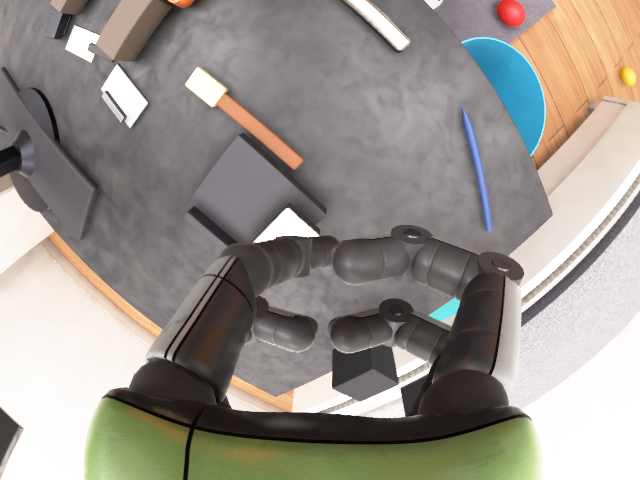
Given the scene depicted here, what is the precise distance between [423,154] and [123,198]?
1.420ft

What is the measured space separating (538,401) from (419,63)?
6.398 ft

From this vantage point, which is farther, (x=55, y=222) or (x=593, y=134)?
(x=593, y=134)

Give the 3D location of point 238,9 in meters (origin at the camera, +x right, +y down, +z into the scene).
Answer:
(-0.093, -0.264, 0.214)

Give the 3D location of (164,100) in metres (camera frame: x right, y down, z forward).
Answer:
(-0.197, -0.177, 0.266)

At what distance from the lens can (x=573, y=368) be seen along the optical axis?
0.87m

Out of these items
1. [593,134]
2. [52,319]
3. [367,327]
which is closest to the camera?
[367,327]

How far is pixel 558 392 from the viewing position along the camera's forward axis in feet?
3.23

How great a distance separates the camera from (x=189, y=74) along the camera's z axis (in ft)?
0.83

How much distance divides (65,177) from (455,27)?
1.27 meters

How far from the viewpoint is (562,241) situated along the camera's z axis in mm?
613

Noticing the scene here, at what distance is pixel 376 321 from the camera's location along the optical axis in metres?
0.10

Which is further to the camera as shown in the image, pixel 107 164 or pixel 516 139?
pixel 107 164

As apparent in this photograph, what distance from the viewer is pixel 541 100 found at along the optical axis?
52.4cm

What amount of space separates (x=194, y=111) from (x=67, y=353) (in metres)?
1.83

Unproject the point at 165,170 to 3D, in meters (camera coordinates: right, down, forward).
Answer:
(-0.210, -0.094, 0.312)

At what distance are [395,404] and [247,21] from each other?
1.21m

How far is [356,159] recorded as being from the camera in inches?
11.88

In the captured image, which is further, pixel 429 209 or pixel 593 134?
pixel 593 134

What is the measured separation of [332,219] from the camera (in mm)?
340

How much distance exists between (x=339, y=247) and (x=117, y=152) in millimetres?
390

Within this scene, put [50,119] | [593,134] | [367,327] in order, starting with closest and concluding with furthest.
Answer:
1. [367,327]
2. [50,119]
3. [593,134]

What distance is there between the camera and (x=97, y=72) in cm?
23.5
